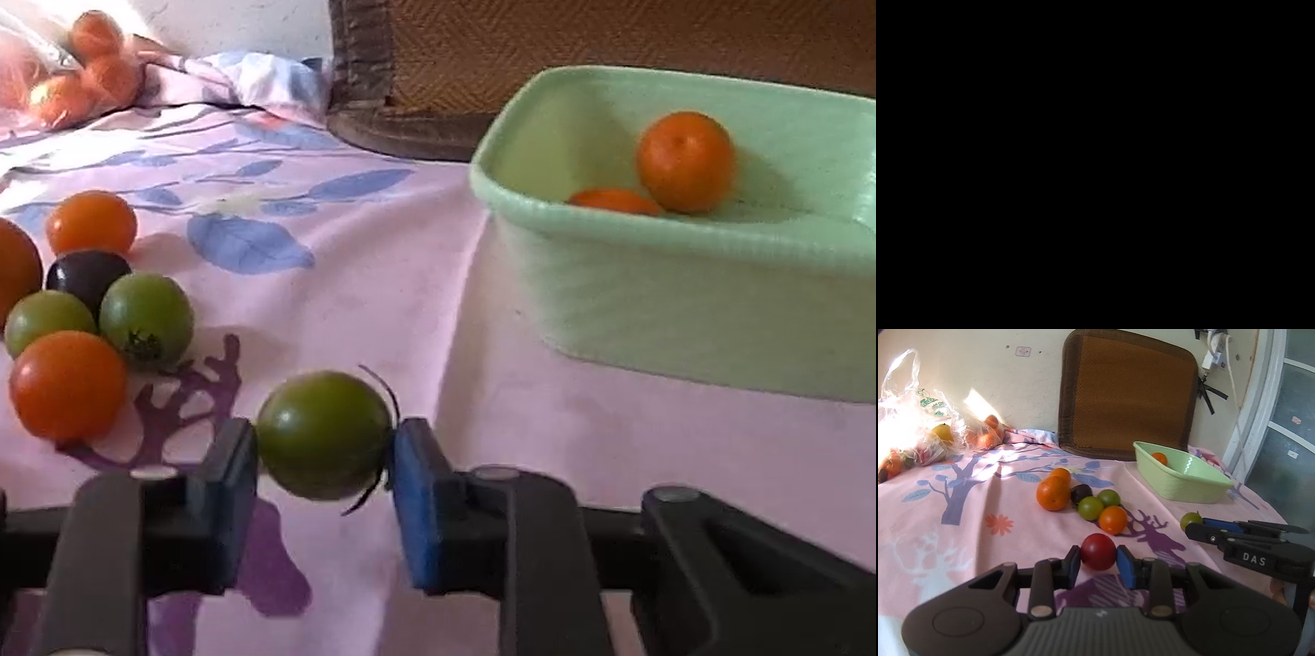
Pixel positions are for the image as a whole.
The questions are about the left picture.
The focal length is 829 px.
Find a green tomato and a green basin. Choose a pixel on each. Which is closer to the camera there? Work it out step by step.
Green tomato: pixel (325, 437), depth ≈ 13.9 cm
Green basin: pixel (760, 310), depth ≈ 19.3 cm
Comparison: 13.9 < 19.3
Answer: green tomato
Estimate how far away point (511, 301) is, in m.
0.265
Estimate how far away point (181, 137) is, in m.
0.457
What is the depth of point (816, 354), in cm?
19.4
